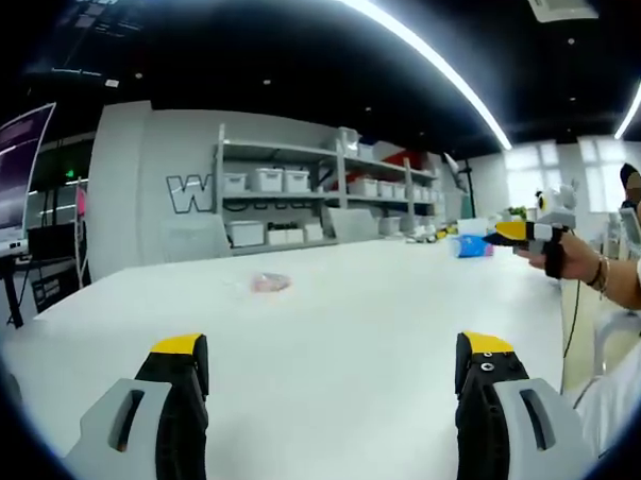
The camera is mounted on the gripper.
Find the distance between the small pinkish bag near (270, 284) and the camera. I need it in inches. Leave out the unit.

19.0

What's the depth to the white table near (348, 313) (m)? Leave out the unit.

0.308

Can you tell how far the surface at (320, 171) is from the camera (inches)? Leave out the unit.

133.7

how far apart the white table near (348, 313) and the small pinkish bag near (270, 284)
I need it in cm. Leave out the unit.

23.1

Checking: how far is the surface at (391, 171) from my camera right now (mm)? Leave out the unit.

3861

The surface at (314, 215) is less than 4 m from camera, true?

Yes

